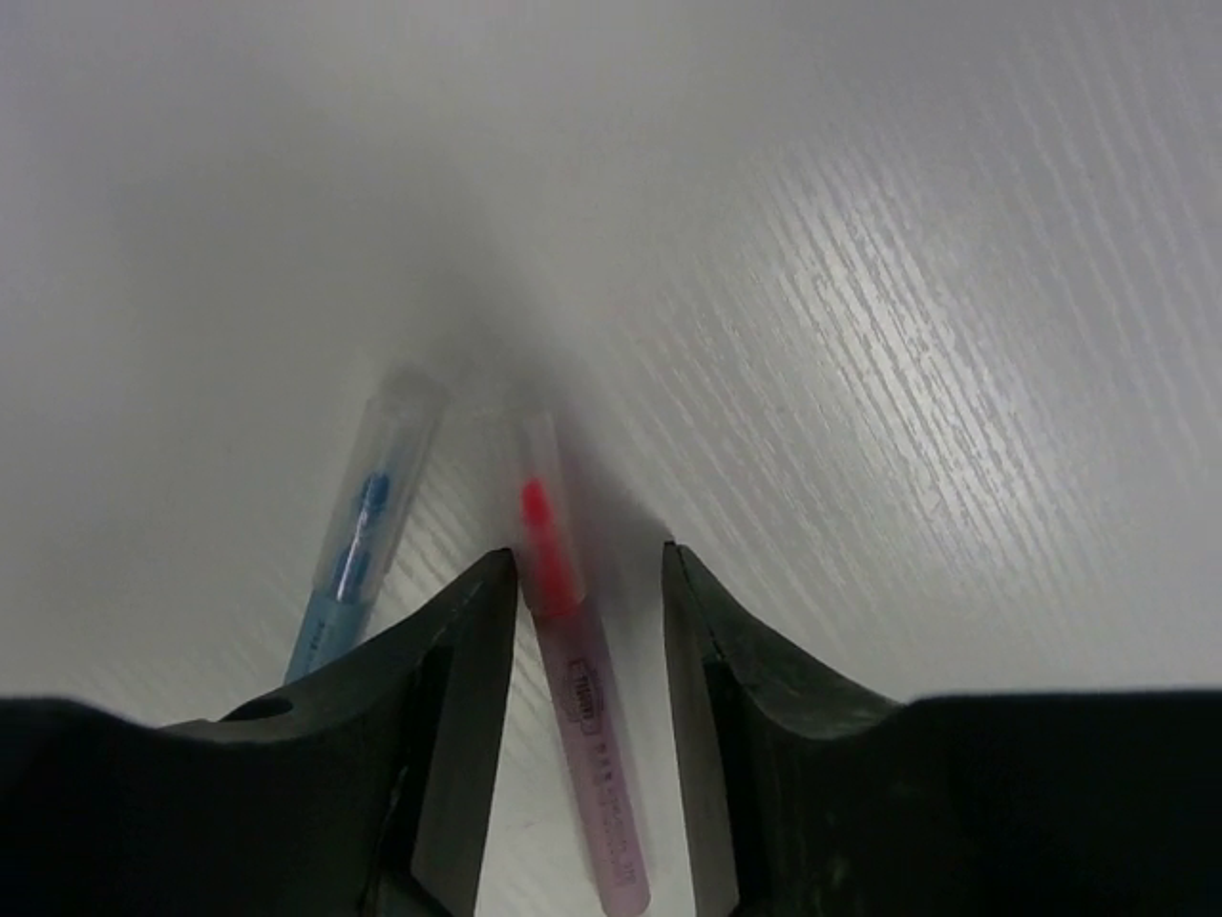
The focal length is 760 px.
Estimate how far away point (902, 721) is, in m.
0.036
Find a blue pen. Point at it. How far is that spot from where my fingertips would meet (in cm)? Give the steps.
Where the fingertips would meet: at (588, 562), depth ~ 14.9 cm
Blue pen: at (401, 419), depth ~ 14.3 cm
Forward = object depth - fingertip depth = 14.3 - 14.9 = -0.6 cm
Right of the fingertips ~ -3.5 cm
Down from the fingertips ~ -2.8 cm
Distance = sqrt(forward**2 + right**2 + down**2) = sqrt((-0.6)**2 + (-3.5)**2 + (-2.8)**2) = 4.5 cm
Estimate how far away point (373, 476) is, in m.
0.146
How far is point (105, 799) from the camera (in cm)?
3.7
